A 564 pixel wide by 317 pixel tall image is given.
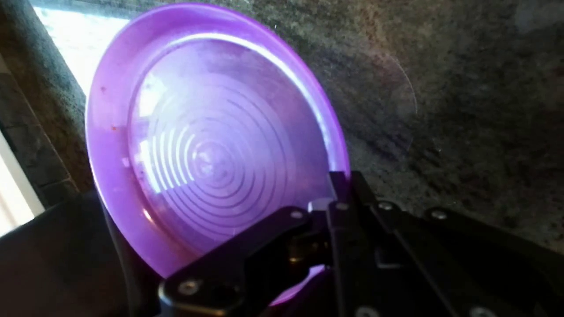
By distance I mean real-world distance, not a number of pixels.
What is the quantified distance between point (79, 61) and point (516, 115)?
50.5 cm

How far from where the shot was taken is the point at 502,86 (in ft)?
0.724

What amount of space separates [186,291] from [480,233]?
0.096 meters

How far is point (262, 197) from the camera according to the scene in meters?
0.206

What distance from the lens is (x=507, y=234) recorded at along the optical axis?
0.109 meters

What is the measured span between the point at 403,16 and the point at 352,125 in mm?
90

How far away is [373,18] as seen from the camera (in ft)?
0.818

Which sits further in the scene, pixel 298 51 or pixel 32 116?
pixel 32 116

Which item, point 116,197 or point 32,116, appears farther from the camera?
point 32,116

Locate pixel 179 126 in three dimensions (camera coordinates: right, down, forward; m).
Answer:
(-0.069, -0.022, 0.212)

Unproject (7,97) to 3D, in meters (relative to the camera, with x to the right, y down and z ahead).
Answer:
(-0.441, -0.100, 0.515)

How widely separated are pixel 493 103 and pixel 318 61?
135 mm

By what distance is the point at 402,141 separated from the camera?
262 millimetres

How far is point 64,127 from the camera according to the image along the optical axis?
0.503 m

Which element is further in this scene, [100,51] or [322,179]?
[100,51]

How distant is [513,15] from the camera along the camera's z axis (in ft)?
0.685

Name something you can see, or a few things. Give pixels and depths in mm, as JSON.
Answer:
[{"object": "purple plate", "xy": [216, 145], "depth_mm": 207}]

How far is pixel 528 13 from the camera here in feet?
0.672
